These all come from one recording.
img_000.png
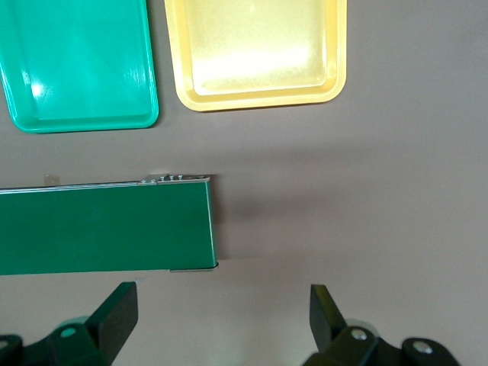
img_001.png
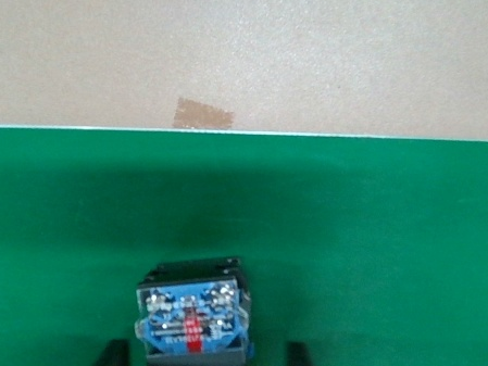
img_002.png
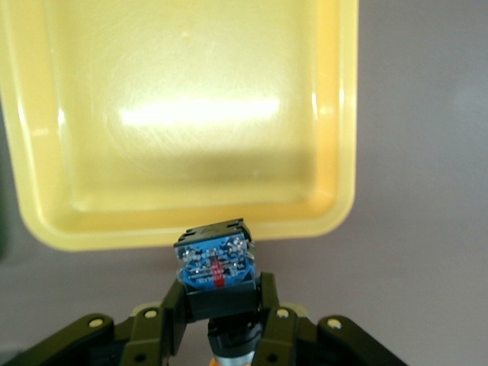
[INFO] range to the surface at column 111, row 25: 234 millimeters
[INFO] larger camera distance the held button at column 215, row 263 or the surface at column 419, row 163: the surface at column 419, row 163
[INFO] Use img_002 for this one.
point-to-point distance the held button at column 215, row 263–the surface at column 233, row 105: 156 millimeters
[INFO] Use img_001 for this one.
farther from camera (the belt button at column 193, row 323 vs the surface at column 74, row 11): the surface at column 74, row 11
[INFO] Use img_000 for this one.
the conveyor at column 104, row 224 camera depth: 485 millimeters
